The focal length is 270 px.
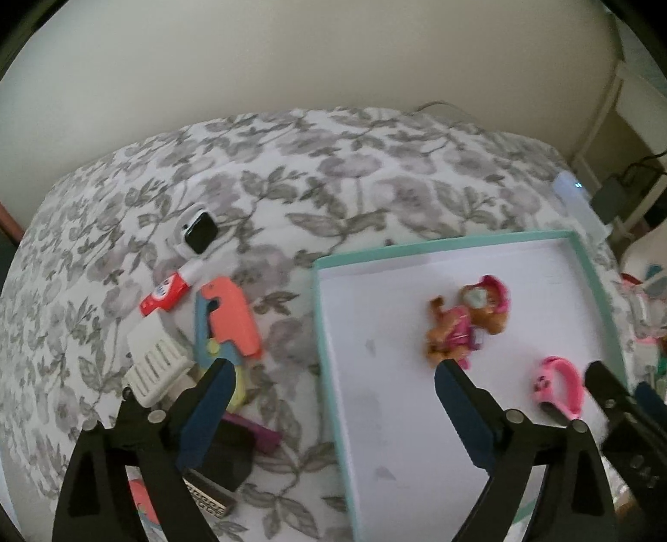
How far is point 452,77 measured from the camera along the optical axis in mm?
312

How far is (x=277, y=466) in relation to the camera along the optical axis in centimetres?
14.7

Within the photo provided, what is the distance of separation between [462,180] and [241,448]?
33.8 centimetres

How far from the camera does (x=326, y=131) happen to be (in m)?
0.322

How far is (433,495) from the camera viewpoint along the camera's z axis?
0.127 meters

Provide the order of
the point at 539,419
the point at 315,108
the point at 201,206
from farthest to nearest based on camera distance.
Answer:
the point at 315,108 → the point at 201,206 → the point at 539,419

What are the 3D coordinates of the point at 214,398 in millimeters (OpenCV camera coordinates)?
(-45, 47, 83)

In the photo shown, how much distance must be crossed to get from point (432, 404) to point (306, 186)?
0.234m

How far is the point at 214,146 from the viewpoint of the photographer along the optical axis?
329 mm

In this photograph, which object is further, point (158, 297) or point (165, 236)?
point (165, 236)

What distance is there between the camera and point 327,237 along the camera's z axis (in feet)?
0.775

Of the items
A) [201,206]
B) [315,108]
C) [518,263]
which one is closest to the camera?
[518,263]

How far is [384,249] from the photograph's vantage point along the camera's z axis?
19.5 cm

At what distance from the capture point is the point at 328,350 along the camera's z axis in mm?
185

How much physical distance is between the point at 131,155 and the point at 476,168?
1.909 ft

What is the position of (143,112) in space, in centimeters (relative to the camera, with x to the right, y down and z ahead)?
(-37.8, -32.7, 35.6)

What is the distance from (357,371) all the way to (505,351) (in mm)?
125

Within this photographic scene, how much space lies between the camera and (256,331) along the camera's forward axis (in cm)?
18.4

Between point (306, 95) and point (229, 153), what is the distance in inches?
6.81

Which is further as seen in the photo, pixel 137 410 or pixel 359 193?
pixel 359 193

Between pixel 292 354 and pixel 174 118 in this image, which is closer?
pixel 292 354

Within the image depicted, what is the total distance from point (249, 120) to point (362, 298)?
1.117 ft

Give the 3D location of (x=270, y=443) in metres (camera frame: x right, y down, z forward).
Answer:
(-0.043, 0.117, 0.150)
